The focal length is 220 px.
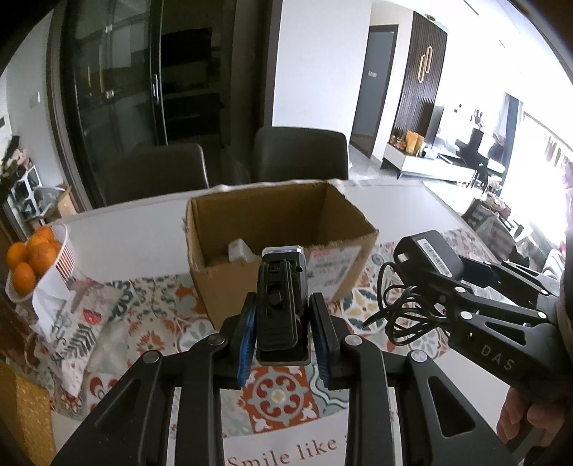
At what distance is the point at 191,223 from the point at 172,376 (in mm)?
253

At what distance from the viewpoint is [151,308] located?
0.326m

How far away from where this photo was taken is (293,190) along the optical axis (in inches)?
13.87

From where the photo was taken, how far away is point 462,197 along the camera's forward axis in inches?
95.71

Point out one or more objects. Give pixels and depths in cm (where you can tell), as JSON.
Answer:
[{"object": "open cardboard box", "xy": [229, 283], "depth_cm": 23.0}, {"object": "folded cloth", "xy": [82, 323]}]

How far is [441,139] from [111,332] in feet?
12.779

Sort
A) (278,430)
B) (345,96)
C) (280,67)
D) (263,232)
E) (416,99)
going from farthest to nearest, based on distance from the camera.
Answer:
(416,99) > (345,96) > (280,67) > (263,232) > (278,430)

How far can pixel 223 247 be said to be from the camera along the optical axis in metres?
0.382

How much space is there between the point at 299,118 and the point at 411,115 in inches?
77.29

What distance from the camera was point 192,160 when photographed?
588 millimetres

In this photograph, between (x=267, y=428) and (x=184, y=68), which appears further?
(x=184, y=68)

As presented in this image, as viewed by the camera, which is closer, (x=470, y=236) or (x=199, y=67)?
(x=470, y=236)

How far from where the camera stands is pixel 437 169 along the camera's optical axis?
237.1cm

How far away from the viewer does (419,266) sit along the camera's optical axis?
0.135 meters

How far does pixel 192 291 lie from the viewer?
36.4 cm

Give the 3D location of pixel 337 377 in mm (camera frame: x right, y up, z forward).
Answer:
(18, -46, 64)

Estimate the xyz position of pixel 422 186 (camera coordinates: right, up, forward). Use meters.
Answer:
(0.580, 0.241, 0.770)

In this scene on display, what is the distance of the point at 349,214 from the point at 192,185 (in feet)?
1.618
